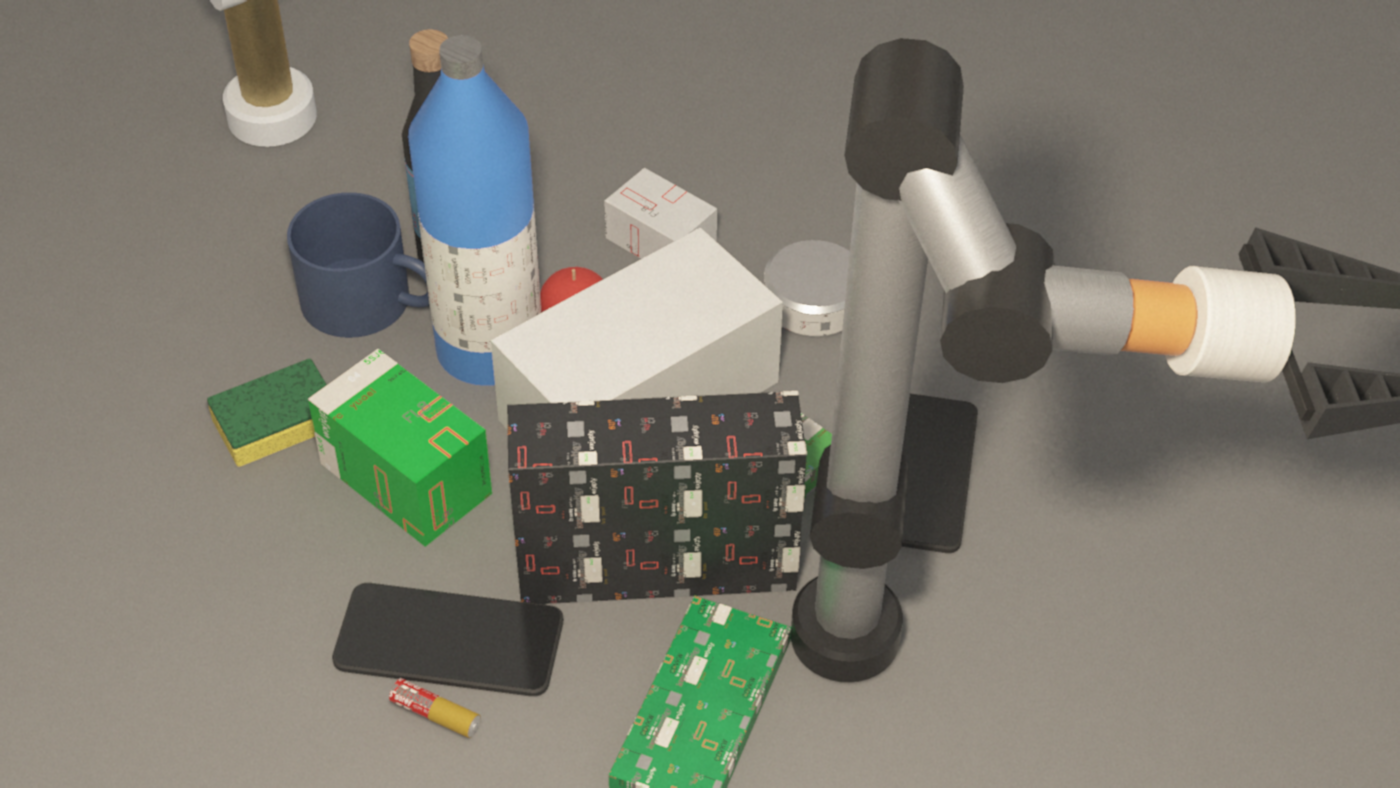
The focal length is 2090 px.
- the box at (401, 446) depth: 5.1 ft
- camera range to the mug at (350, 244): 5.8 ft
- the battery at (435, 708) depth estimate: 4.8 ft
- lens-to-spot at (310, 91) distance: 6.1 ft
